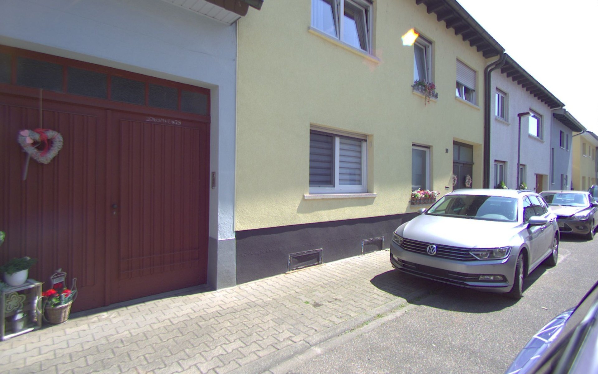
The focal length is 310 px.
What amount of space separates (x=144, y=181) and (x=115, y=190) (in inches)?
13.6

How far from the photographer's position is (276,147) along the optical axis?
5090mm

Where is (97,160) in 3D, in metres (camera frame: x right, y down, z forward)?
(-2.37, -0.26, 3.70)

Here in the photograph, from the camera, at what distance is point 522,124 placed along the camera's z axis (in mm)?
13408

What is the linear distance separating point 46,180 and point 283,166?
3.11 meters

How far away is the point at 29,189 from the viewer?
3.29 metres

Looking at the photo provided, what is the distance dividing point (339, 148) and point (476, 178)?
24.9ft

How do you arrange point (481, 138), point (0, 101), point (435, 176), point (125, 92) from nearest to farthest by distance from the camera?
point (0, 101) < point (125, 92) < point (435, 176) < point (481, 138)

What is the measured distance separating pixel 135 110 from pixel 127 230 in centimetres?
147

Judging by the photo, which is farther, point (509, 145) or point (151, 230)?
point (509, 145)

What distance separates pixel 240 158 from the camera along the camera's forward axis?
183 inches

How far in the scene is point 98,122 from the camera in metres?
3.65

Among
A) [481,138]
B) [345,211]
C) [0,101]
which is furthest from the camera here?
[481,138]

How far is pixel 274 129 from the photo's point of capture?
506 centimetres

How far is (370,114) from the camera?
22.2 feet

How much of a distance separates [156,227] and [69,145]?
1.37m

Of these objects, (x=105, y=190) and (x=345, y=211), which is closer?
(x=105, y=190)

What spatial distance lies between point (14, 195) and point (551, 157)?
23087mm

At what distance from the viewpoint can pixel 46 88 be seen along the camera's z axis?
3391mm

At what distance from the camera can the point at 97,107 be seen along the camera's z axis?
3.69 m

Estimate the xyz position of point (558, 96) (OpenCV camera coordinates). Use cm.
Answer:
(1519, -481, 1780)

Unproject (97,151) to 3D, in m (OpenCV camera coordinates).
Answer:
(-2.36, -0.37, 3.69)

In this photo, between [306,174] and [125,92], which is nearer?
[125,92]
